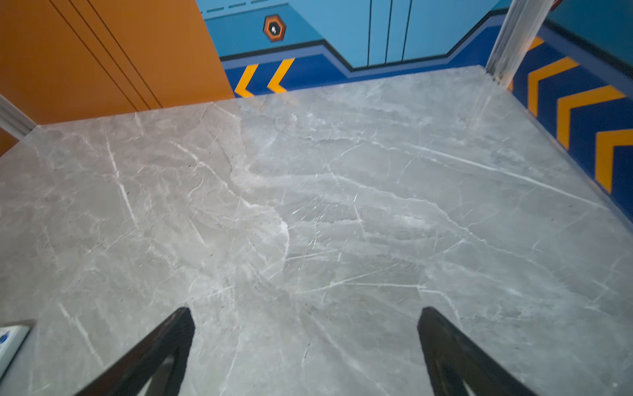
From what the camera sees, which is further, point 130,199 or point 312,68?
point 312,68

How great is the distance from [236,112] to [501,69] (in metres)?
0.555

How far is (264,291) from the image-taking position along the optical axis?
9.98 inches

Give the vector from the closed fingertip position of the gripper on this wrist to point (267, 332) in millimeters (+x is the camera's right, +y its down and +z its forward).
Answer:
(-41, 86, 135)

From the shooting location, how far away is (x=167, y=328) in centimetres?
7.7

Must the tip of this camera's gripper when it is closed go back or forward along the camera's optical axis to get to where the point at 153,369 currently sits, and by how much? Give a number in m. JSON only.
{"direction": "back", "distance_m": 0.025}

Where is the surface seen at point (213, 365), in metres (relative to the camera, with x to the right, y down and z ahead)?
(-0.094, 0.161, 0.219)

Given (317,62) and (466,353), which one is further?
(317,62)

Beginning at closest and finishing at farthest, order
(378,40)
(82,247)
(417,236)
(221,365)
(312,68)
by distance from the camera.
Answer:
1. (221,365)
2. (417,236)
3. (82,247)
4. (378,40)
5. (312,68)

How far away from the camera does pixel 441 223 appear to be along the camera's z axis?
268mm

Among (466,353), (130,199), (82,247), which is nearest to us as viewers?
(466,353)

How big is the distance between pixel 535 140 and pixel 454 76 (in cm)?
19.5

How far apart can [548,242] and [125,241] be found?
0.536m

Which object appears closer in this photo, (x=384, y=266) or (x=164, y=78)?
(x=384, y=266)

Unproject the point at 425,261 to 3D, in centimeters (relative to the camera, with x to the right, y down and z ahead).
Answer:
(13.0, 7.3, 24.6)

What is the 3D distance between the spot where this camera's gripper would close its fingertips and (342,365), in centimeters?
15.2

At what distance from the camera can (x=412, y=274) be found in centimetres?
24.0

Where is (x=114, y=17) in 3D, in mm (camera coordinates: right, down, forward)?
(-382, -321, 437)

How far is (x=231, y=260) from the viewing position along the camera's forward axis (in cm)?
28.3

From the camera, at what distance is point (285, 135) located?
1.361 ft

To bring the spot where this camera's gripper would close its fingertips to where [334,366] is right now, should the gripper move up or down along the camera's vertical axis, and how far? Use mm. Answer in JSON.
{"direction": "down", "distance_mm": 101}

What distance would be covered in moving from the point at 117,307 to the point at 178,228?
10.7 cm

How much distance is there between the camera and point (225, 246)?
0.296 metres

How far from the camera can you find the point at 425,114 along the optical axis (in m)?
0.390

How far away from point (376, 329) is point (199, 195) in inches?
11.97

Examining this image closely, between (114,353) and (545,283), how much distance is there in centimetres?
45.0

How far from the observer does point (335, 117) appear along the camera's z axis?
16.68 inches
